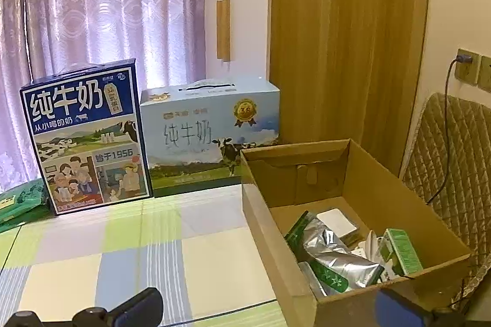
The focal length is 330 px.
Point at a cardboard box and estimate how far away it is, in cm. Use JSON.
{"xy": [198, 128], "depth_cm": 58.6}
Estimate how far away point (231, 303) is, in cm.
43.5
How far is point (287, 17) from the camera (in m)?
0.65
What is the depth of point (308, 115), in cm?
80.8
